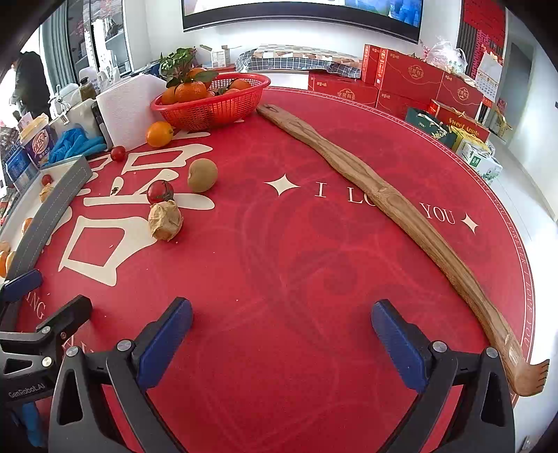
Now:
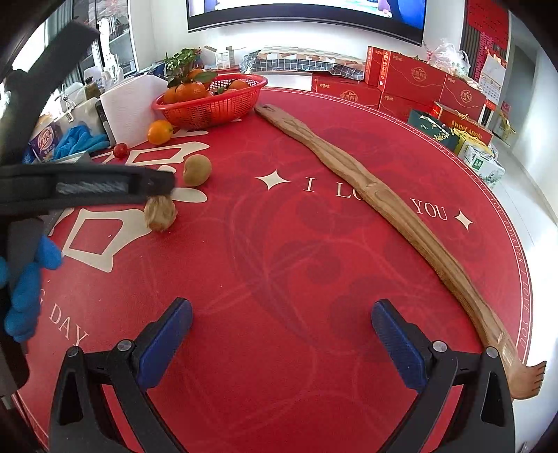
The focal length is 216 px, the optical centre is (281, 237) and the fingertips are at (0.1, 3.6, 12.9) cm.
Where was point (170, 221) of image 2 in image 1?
[176, 229]
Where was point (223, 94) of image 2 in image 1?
[225, 94]
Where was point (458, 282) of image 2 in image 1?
[468, 286]
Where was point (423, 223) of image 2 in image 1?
[434, 228]
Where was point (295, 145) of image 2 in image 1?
[301, 148]
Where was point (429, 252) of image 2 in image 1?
[440, 257]
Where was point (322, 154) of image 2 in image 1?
[331, 157]
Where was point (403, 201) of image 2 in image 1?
[413, 206]
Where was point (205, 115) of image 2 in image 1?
[207, 116]
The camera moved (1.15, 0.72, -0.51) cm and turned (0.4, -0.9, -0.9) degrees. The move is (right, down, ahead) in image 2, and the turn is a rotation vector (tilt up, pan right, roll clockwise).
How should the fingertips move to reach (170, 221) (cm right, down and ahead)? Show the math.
Same point in image 1: (176, 229)
Lens distortion: too large to triangulate
Depth by eye ≈ 13.9 cm
Right of the camera ≈ -7.9 cm
Down from the camera ≈ -1.2 cm
Offset = (right, down, depth) - fingertips = (-7.9, -1.2, 13.9) - (0.1, 3.6, 12.9) = (-8.0, -4.8, 1.0) cm
Between the fingers? no
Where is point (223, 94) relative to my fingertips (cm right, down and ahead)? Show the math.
Same point in image 1: (225, 94)
Lens distortion: too large to triangulate
Depth by eye ≈ 19.9 cm
Right of the camera ≈ -6.6 cm
Down from the camera ≈ -16.3 cm
Offset = (right, down, depth) - fingertips = (-6.6, -16.3, 19.9) - (0.1, 3.6, 12.9) = (-6.7, -19.9, 7.0) cm
Between the fingers? no
